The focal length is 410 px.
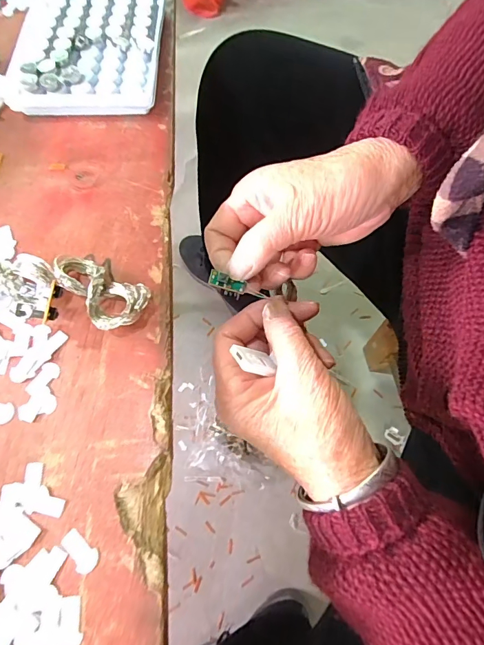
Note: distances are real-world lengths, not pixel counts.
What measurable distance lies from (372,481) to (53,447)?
151 millimetres

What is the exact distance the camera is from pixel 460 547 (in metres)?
0.180

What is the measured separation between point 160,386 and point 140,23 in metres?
0.254

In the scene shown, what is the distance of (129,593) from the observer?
0.168 m

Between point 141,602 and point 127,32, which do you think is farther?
point 127,32

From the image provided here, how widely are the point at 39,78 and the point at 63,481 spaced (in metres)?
0.242

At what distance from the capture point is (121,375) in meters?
0.200

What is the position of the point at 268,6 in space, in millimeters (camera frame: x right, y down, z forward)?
(78, -916, 1140)

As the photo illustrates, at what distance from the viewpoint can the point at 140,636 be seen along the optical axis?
6.44 inches

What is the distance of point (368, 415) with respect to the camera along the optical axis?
2.363 feet

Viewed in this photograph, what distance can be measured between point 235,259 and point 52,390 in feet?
0.392

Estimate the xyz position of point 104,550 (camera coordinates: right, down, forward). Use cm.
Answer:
(-5.7, 9.4, 17.4)

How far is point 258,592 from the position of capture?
0.640 metres

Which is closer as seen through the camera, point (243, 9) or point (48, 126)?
point (48, 126)

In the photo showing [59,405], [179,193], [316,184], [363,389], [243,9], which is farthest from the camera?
[243,9]

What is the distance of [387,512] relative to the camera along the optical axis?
0.623 feet

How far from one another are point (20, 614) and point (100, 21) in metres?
0.342

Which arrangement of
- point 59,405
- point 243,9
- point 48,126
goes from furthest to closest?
1. point 243,9
2. point 48,126
3. point 59,405

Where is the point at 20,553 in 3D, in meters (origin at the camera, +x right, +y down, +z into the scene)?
(-0.091, 0.095, 0.173)

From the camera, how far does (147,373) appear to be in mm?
199

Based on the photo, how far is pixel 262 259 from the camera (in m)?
0.233

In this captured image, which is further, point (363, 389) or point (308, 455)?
point (363, 389)

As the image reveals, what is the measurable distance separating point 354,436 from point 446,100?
0.190 meters
